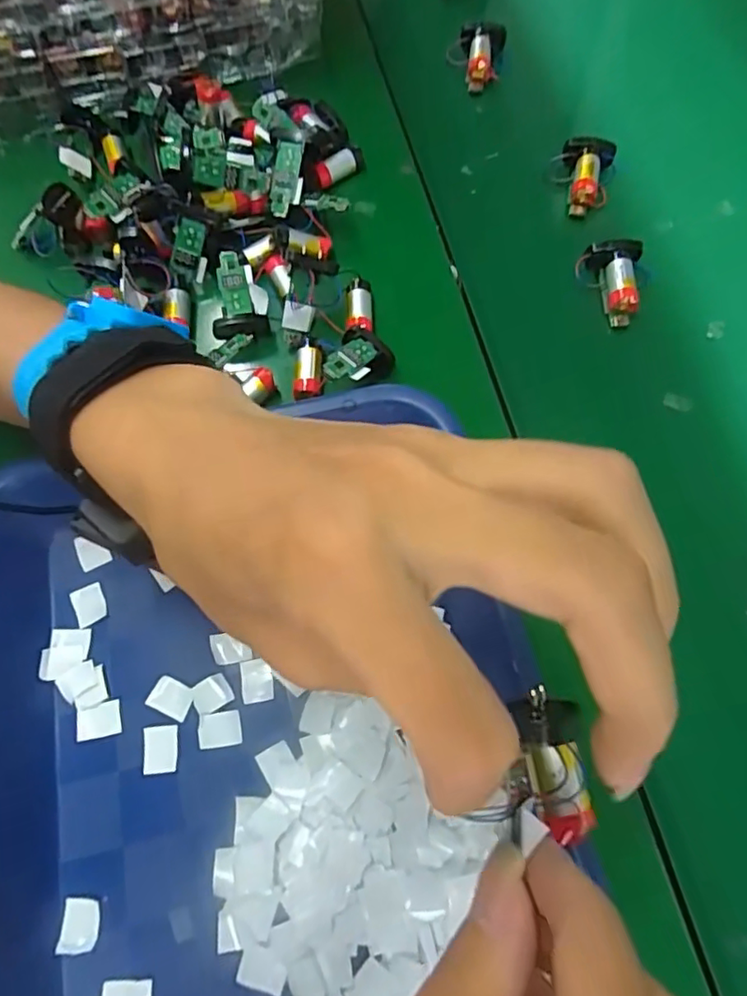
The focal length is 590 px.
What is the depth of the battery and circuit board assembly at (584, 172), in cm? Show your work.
Endpoints: (581, 136), (581, 219)
Actual size ≈ 5.5 cm
Apparent size = 219 - 136 = 83 px
Distance from the camera = focal length * actual size / apparent size = 590 * 5.5 / 83 = 39.1 cm
